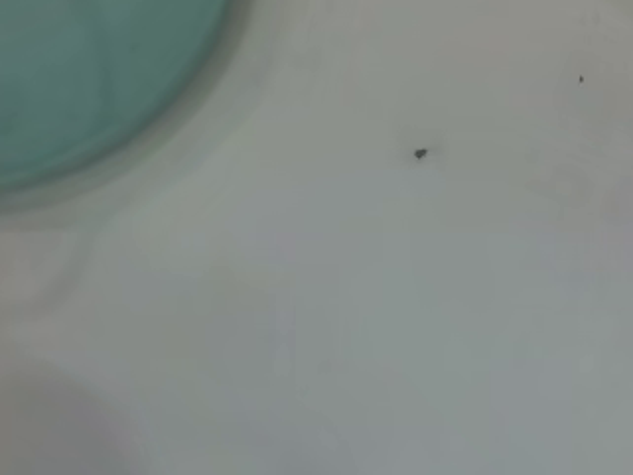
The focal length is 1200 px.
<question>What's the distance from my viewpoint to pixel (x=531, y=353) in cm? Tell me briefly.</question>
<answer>Approximately 41.2 centimeters.</answer>
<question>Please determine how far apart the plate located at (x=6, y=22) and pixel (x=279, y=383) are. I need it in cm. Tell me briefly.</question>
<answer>Somewhere around 20.9 centimeters.</answer>
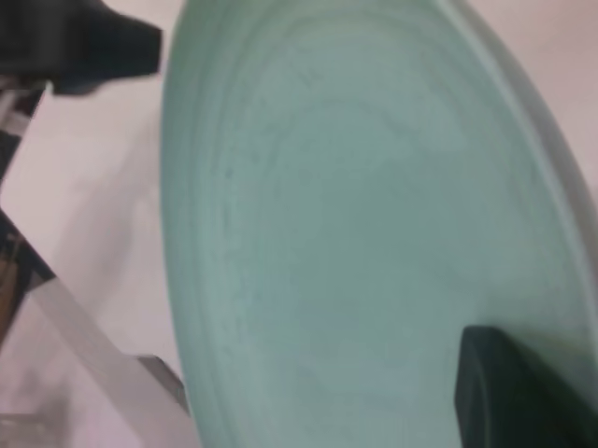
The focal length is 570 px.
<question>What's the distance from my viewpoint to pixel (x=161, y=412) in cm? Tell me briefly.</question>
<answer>Approximately 106.0 centimeters.</answer>
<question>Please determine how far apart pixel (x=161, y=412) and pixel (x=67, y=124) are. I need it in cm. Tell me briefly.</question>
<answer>Somewhere around 58.9 centimeters.</answer>
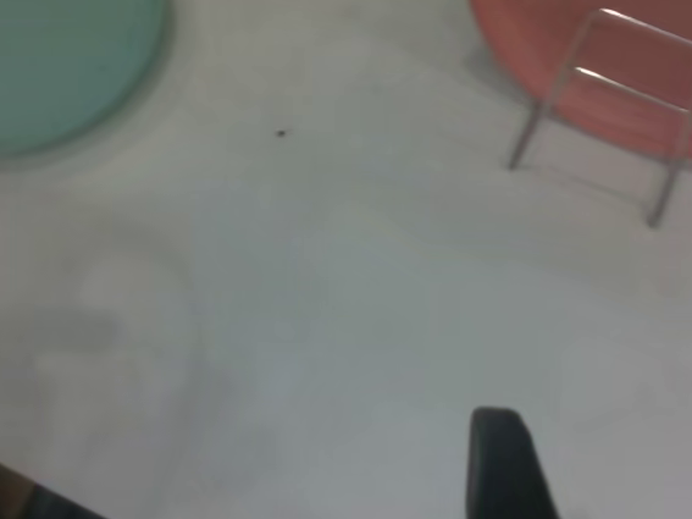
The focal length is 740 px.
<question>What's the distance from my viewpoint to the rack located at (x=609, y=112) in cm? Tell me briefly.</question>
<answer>Approximately 44.1 centimeters.</answer>
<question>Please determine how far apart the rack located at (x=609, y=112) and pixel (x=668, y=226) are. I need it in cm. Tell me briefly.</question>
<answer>Somewhere around 7.5 centimeters.</answer>
